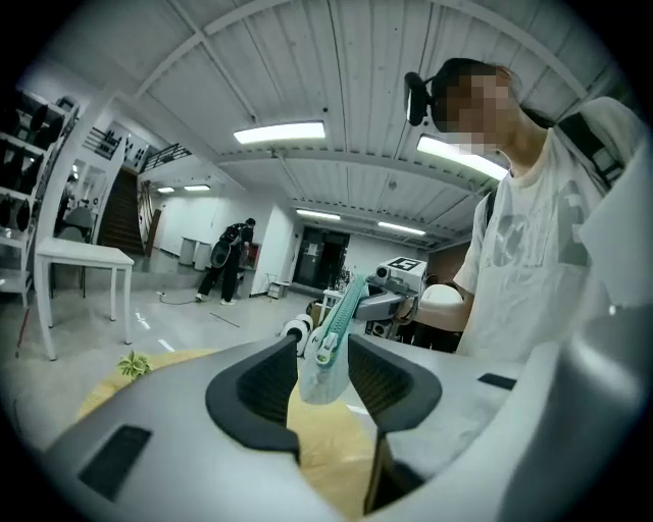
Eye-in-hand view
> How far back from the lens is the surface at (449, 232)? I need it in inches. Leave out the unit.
144.9
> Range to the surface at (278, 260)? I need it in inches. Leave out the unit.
175.4
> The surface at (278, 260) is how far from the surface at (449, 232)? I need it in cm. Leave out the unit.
508.0
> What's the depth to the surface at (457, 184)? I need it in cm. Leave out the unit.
186.3
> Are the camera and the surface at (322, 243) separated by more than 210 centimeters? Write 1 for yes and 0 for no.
1
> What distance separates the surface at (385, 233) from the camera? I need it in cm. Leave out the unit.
478.2
